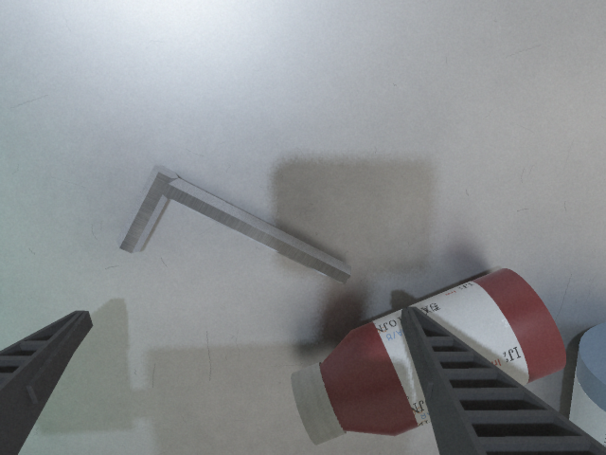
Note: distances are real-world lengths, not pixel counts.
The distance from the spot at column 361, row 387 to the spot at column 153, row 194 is 10.4 cm.
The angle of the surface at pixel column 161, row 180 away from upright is 89°.
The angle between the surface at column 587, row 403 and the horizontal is 86°.
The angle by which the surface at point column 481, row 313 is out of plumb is 23°.
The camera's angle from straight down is 25°.
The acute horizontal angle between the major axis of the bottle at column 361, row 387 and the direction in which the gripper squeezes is 21°.
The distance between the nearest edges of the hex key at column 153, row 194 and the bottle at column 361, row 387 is 2.1 cm.
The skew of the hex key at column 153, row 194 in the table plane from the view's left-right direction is 32°.
